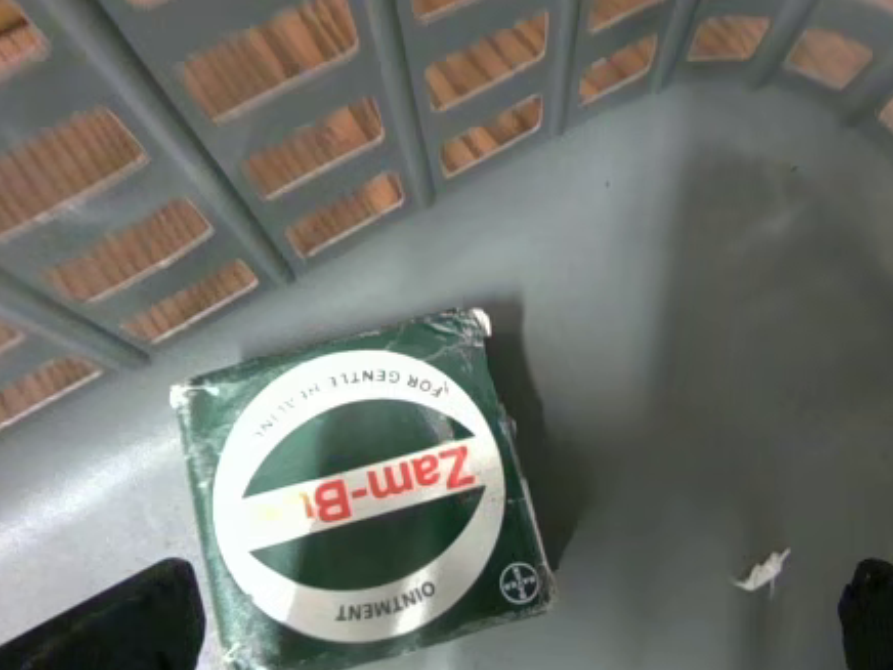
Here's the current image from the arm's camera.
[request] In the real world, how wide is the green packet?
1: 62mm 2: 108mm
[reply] 1
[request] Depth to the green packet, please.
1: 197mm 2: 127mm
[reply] 2
